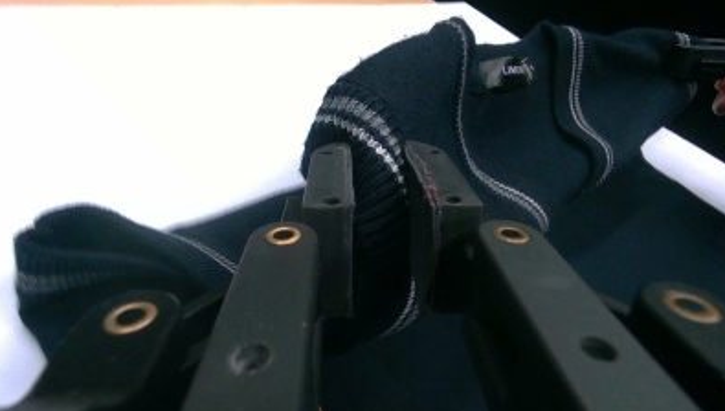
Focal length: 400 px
Question: Where along the depth axis is pixel (4, 296), counting from the camera? No need to be exact.
Answer: Roughly 149mm.

Question: what depth is pixel (292, 131) at
No need to be exact.
Answer: Approximately 277mm.

Question: Check whether the distance from the camera to pixel (331, 213) is below 50mm.
Answer: Nope

Question: depth of pixel (156, 2)
No need to be exact.
Answer: Depth: 372mm.

Question: Which lies at the greater depth: pixel (294, 109) or pixel (133, 103)?
Answer: My answer is pixel (294, 109).

